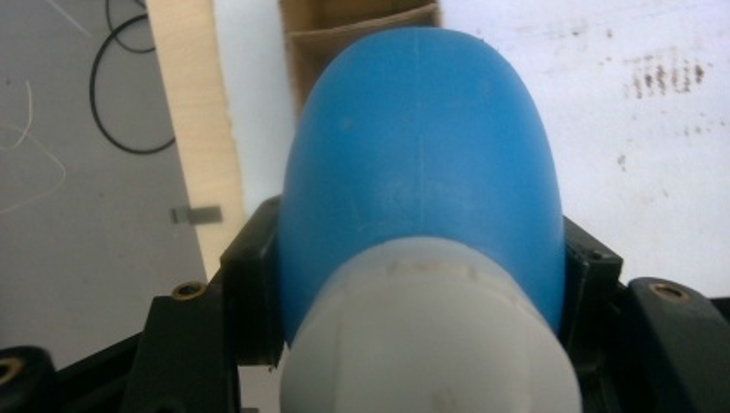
Prompt: how far away is the surface at <133, 289> from the camera in this shot
Report lengths in meters. Use a full sentence.
Response: The distance between the camera and the surface at <133, 289> comes out to 1.222 m.

Prompt: Which sits closer to the camera, the surface at <98, 377> or the surface at <55, 191>, in this frame? Use a full sentence.
Response: Between the surface at <98, 377> and the surface at <55, 191>, the one that comes first in depth is the surface at <98, 377>.

Prompt: Find the depth of the surface at <703, 117>. Report lengths in meters. Use a full sentence.
Response: The distance between the camera and the surface at <703, 117> comes out to 0.370 m.

Prompt: Checking: how far is the surface at <245, 135> from the surface at <28, 303>? Report lengths in meters. Use a full sentence.
Response: The segment joining the surface at <245, 135> and the surface at <28, 303> has a length of 1.392 m.

Prompt: Relative to the camera, is the surface at <245, 135> nearer than the surface at <2, 271>? True or false?
Response: true

Prompt: please estimate depth for the surface at <28, 303>
Report lengths in meters. Use a full sentence.
Response: The surface at <28, 303> lies at roughly 1.278 m from the camera.

Prompt: What's the length of the vector from the surface at <2, 271> to the surface at <98, 377>? Report lengths in meters. Use a full sentence.
Response: Between the surface at <2, 271> and the surface at <98, 377>, the distance is 1.691 m.

